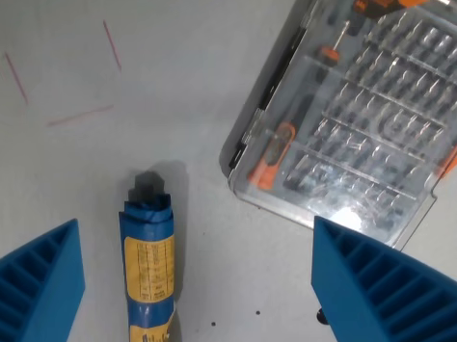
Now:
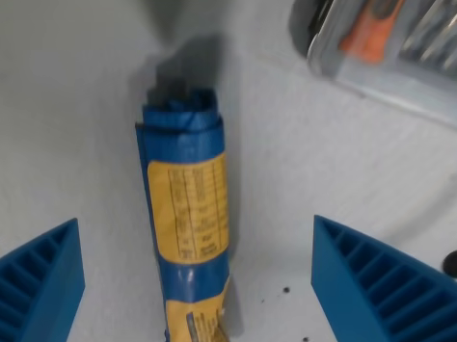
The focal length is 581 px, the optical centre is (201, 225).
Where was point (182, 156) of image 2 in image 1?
[146, 236]
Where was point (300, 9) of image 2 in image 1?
[225, 151]
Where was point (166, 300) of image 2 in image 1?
[130, 325]
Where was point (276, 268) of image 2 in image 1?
[206, 308]
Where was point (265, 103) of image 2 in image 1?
[203, 203]
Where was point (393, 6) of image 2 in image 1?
[278, 158]
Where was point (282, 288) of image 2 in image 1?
[210, 322]
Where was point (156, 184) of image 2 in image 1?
[129, 251]
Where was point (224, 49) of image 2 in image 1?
[178, 170]
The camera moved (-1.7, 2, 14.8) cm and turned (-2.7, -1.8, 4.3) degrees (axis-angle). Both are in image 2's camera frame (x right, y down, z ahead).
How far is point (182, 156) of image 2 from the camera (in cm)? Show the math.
In image 1: (146, 236)
Lens distortion: small
Corrected for the turn = (146, 236) rotated by (2.7, 1.8, -4.3) degrees = (164, 212)
Disparity in y = 212 - 156 = 56 px
Pixels from centre = 212 - 225 = -13 px
Depth = (focal length × move down - pixels from centre × move ahead) / disparity = (581 × 2 - (-13) × 14.8) / 56 = (1162 - (-192.4)) / 56 = 1354.4 / 56 = 24.2 cm
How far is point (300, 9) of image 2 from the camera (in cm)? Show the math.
In image 1: (225, 151)
Lens distortion: small
Corrected for the turn = (225, 151) rotated by (2.7, 1.8, -4.3) degrees = (237, 121)
Disparity in y = 121 - 9 = 112 px
Pixels from centre = 121 - 225 = -104 px
Depth = (focal length × move down - pixels from centre × move ahead) / disparity = (581 × 2 - (-104) × 14.8) / 112 = (1162 - (-1539.2)) / 112 = 2701.2 / 112 = 24.1 cm
